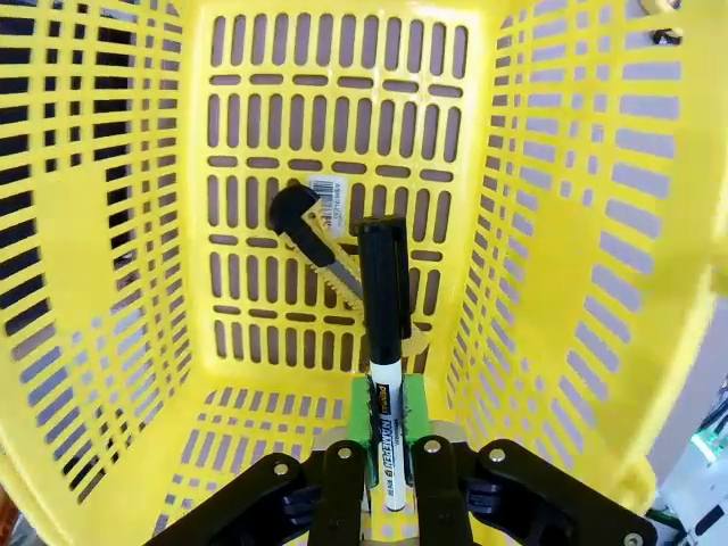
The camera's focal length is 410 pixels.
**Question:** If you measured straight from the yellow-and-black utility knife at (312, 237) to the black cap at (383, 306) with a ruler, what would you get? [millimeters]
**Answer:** 131

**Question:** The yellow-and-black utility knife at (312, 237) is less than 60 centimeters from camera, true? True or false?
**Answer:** True.

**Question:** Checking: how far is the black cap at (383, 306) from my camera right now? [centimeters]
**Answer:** 12.9

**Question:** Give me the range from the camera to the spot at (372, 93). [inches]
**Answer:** 9.2

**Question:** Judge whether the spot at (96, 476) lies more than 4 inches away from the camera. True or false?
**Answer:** True.

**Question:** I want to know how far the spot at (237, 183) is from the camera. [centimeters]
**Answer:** 25.7

